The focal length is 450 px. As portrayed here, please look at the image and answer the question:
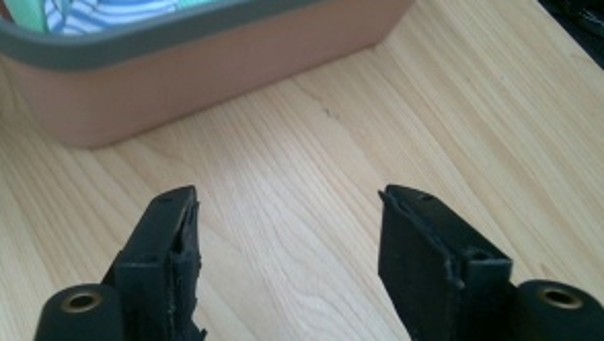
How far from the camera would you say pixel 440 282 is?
0.250 feet

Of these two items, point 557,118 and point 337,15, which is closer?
point 337,15

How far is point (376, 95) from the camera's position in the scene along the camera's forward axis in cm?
30.5

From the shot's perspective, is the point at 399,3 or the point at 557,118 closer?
the point at 399,3

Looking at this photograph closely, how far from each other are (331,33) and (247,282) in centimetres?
14.8

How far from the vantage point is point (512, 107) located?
1.117 ft

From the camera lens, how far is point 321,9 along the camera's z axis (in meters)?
0.229

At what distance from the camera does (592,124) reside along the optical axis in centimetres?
36.0

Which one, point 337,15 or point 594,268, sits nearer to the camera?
point 337,15

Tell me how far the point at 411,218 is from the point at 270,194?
163mm

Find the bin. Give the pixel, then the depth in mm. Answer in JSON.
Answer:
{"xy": [229, 40], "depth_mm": 204}

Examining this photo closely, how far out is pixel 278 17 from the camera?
212 millimetres

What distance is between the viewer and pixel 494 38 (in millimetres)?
373

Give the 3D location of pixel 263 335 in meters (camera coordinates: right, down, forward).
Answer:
(-0.018, 0.079, 0.210)

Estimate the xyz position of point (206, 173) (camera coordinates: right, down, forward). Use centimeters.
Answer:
(-5.2, 0.2, 24.0)

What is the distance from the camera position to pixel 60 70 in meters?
0.155

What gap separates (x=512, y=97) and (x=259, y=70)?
7.85 inches

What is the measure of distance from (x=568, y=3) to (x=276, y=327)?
1.852 metres
